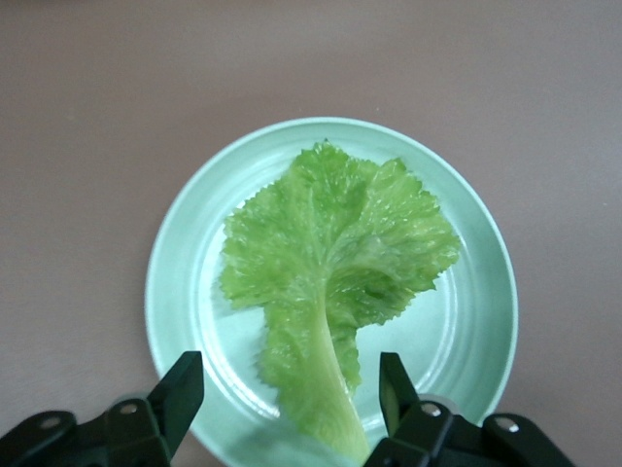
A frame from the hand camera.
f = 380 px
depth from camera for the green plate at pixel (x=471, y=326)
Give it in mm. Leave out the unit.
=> 220
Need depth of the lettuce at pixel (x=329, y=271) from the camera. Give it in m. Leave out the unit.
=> 0.202
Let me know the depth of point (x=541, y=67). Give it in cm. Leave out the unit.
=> 29.7
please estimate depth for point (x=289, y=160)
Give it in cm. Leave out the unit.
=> 22.6
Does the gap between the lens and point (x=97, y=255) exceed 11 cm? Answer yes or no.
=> Yes
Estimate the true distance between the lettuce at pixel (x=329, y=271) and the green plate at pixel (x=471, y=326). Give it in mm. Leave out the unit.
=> 92
